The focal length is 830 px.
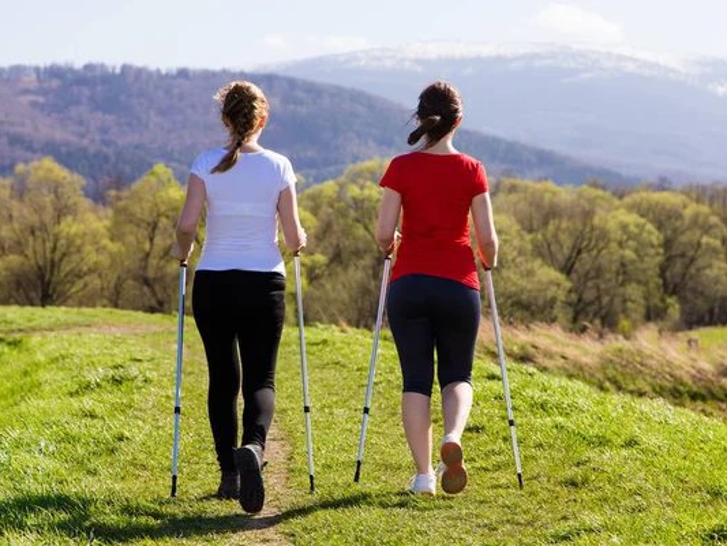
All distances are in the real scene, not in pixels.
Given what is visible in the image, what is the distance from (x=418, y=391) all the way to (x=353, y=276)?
1970 inches

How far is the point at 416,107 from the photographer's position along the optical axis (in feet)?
19.7

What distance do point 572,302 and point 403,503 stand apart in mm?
55322

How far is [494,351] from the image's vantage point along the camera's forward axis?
17.6m

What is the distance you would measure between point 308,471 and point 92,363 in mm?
7500

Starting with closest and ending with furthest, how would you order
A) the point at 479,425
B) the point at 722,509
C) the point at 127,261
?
the point at 722,509, the point at 479,425, the point at 127,261

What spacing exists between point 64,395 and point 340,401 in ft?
12.2

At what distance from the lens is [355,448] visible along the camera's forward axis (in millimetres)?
8237

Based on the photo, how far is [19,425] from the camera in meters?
9.28

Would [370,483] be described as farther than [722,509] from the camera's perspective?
Yes

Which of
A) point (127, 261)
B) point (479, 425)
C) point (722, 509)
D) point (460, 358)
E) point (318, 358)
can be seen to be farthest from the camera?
point (127, 261)

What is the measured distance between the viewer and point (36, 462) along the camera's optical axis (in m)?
7.04

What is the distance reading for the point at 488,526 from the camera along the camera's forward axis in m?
5.68

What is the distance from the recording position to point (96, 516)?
5653 mm

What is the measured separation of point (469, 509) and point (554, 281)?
4955cm

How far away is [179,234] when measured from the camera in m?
6.43

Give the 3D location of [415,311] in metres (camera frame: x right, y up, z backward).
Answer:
(0.39, -0.29, -6.15)

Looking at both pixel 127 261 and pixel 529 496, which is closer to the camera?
pixel 529 496

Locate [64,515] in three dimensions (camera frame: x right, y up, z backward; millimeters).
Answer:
(-1992, -1615, -5555)

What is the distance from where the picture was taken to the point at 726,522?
193 inches

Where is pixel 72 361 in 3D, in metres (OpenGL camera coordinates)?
(-4.91, -1.49, -14.07)

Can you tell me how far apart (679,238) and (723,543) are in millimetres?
68469

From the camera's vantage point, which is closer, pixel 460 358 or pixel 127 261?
pixel 460 358
